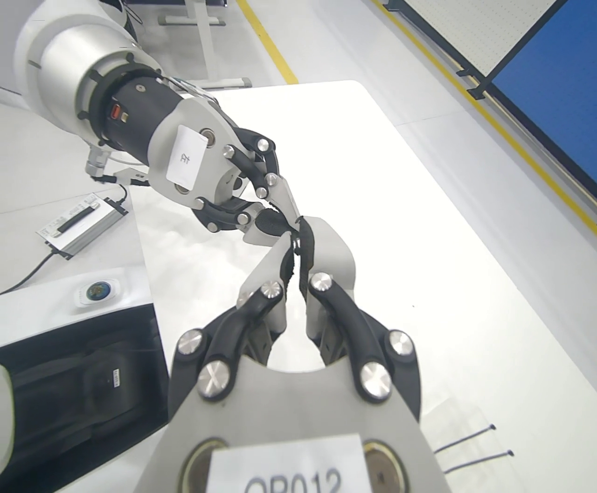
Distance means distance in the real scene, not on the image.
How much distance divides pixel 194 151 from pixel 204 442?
151mm

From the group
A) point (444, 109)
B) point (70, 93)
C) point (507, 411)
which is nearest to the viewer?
point (70, 93)

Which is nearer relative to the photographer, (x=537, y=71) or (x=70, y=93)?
(x=70, y=93)

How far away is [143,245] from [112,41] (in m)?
0.26

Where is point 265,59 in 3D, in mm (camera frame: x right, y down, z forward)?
(-330, -1173, 1417)

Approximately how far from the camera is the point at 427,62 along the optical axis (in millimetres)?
1688

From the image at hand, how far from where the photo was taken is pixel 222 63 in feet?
4.36

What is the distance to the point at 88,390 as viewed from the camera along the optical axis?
46.9 centimetres

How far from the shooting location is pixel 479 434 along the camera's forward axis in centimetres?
29.1

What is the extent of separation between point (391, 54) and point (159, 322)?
2226 mm

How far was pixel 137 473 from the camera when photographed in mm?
511

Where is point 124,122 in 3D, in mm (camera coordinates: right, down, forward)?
(-124, -71, 136)

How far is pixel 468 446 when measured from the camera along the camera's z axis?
284 mm

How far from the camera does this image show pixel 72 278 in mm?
494

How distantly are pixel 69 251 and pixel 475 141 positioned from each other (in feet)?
7.19

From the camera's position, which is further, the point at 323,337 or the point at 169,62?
the point at 169,62

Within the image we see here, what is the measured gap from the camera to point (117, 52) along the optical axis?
5.28 inches

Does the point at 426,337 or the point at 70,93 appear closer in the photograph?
the point at 70,93

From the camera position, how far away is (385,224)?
395 mm

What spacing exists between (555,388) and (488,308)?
0.15m

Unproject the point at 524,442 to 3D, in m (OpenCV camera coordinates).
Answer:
(0.306, 0.305, 0.296)

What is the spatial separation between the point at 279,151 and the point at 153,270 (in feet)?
0.96

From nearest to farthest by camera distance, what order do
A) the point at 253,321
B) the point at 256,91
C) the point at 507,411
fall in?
1. the point at 253,321
2. the point at 507,411
3. the point at 256,91
